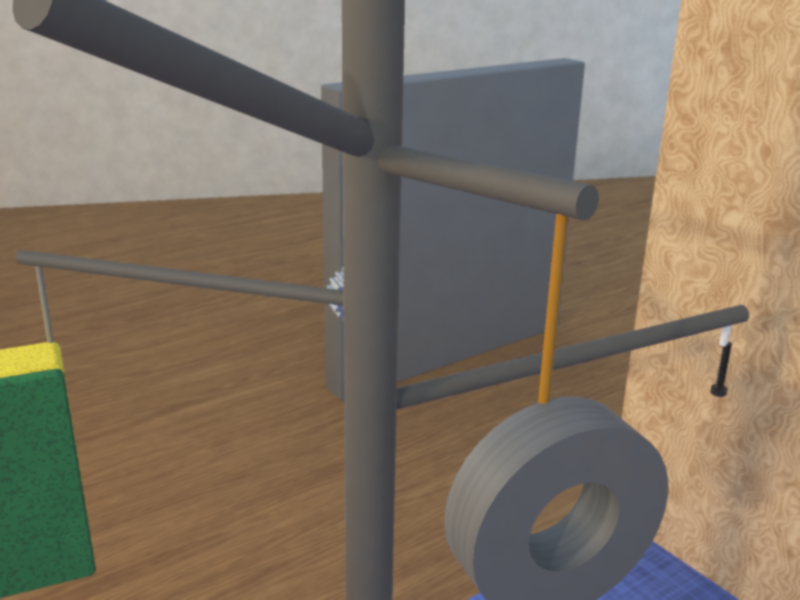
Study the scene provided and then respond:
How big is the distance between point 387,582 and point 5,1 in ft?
10.655

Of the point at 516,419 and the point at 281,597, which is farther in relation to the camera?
the point at 281,597

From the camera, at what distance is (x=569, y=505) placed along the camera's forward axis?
1754mm

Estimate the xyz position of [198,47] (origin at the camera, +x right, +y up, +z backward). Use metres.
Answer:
(-0.050, 0.062, -0.218)

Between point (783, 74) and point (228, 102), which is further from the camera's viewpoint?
point (783, 74)

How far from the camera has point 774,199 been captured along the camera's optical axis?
20.54 inches

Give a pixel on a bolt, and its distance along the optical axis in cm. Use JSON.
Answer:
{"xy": [722, 371], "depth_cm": 40.8}

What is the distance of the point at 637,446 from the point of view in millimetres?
264

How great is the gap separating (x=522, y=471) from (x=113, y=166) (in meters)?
3.384

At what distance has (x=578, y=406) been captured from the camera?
0.266 meters

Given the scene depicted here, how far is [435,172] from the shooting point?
0.896ft

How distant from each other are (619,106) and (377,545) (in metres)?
3.649

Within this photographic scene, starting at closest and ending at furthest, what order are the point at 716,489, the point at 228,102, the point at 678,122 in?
1. the point at 228,102
2. the point at 678,122
3. the point at 716,489

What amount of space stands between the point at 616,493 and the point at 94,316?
242.0cm

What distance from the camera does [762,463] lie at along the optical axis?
0.571m

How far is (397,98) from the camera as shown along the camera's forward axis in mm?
290

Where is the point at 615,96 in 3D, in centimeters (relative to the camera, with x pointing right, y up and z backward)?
(91.2, 86.1, -373.9)

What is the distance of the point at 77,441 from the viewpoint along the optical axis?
192.6cm
